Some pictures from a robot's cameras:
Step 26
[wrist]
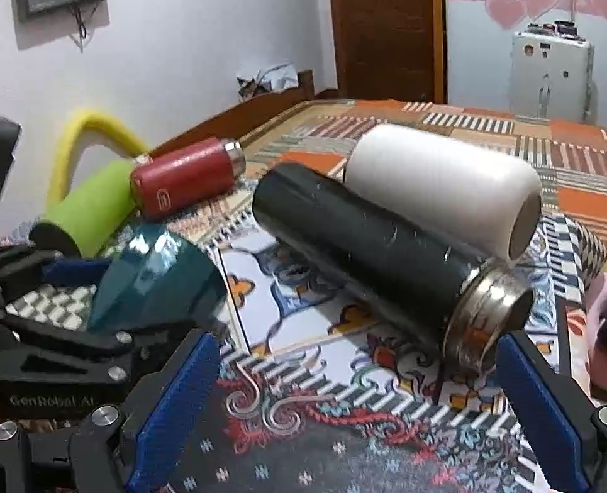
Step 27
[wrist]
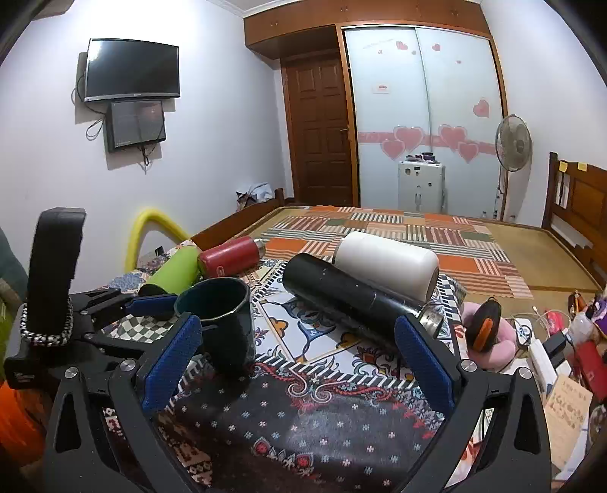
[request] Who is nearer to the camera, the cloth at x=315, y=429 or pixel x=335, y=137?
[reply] the cloth at x=315, y=429
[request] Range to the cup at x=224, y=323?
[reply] 17.7 centimetres
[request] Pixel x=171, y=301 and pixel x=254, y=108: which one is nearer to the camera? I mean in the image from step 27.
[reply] pixel x=171, y=301
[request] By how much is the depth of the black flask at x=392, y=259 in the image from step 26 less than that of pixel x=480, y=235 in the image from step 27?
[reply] 69.6 centimetres
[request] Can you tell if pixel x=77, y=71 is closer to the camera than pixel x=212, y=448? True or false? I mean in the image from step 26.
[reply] false
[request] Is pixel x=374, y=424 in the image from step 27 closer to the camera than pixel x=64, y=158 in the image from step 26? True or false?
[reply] true
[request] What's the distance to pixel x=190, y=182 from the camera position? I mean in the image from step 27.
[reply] 155.9 centimetres
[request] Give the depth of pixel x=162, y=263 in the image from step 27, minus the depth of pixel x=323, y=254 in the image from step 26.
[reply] 48.2 centimetres
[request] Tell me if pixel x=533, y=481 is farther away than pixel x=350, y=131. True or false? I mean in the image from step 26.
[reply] false
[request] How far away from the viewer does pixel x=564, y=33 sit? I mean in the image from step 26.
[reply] 126.2 centimetres
